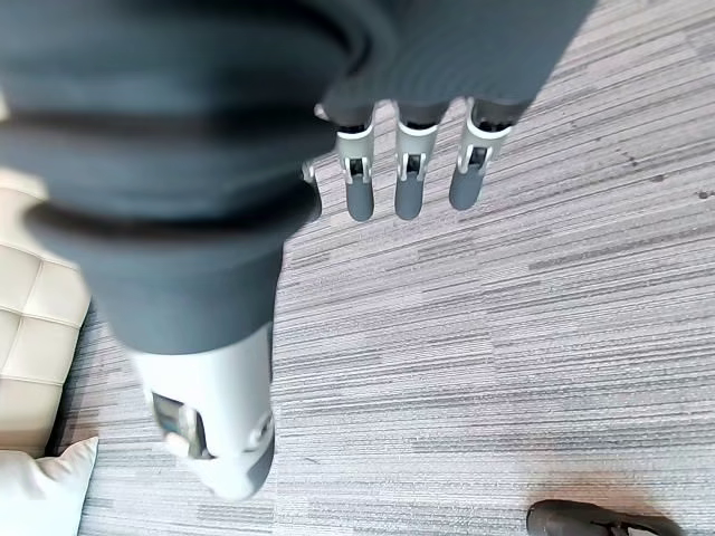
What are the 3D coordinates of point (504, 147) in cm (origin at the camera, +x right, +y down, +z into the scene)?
(33.0, -27.9, 71.3)

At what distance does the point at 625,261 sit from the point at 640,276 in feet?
0.100

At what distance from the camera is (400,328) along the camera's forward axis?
69.1 cm

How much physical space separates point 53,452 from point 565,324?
1454 mm

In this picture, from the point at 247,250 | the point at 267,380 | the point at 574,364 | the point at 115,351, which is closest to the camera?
the point at 247,250

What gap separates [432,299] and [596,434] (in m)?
0.316

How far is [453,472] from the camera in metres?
0.570

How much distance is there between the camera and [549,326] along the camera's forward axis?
57.2 centimetres

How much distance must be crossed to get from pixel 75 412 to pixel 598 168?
1.523 metres

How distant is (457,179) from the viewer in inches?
6.24

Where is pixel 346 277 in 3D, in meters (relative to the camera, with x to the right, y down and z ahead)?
(0.013, -0.018, 0.794)

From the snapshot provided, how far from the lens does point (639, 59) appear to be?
641 millimetres

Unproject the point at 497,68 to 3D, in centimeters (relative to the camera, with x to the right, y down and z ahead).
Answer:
(2.7, -3.8, 6.1)

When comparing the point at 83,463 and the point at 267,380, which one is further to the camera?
the point at 83,463

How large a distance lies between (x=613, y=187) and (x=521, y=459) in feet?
1.549

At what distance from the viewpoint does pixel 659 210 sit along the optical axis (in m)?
0.550

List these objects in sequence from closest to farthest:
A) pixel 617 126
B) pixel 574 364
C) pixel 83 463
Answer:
pixel 574 364 → pixel 617 126 → pixel 83 463

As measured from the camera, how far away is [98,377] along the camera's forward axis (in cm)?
112.5

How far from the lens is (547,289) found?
23.20 inches

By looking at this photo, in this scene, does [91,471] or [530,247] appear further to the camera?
[91,471]

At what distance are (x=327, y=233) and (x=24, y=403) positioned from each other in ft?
3.333

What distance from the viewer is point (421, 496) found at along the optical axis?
58.1 centimetres

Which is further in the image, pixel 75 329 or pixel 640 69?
pixel 75 329
